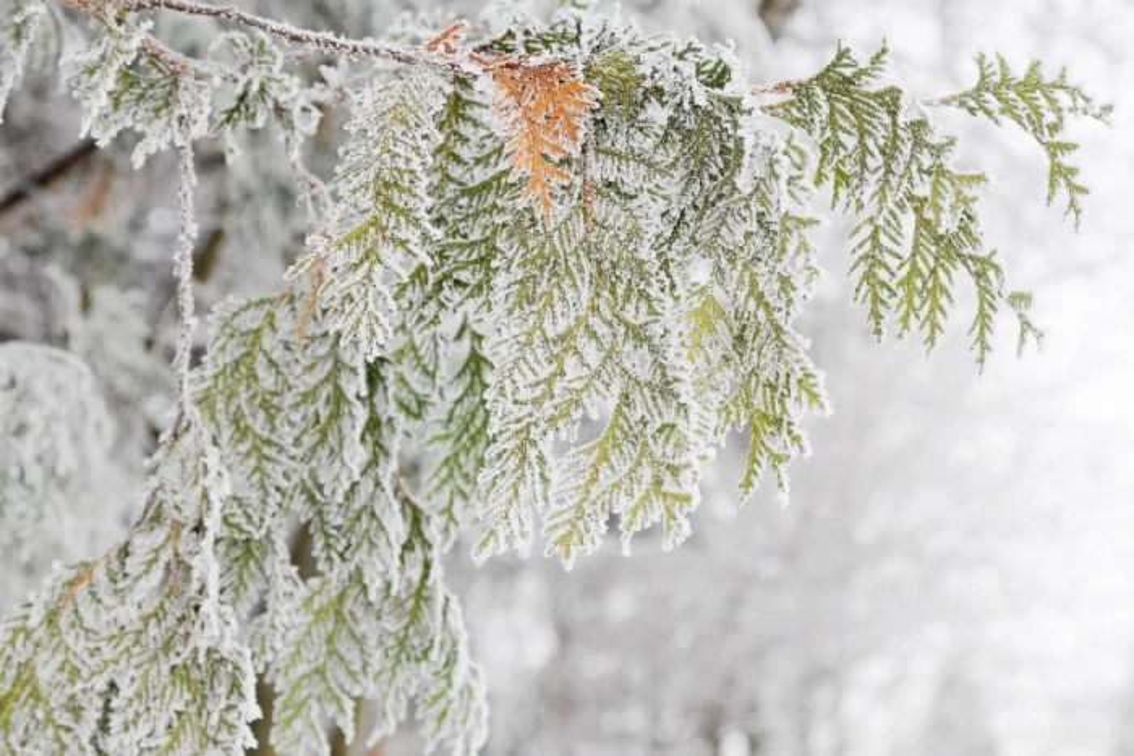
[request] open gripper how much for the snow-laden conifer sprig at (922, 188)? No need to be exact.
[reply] 4 inches wide.
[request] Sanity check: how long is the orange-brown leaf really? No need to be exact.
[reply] Probably 2 inches.
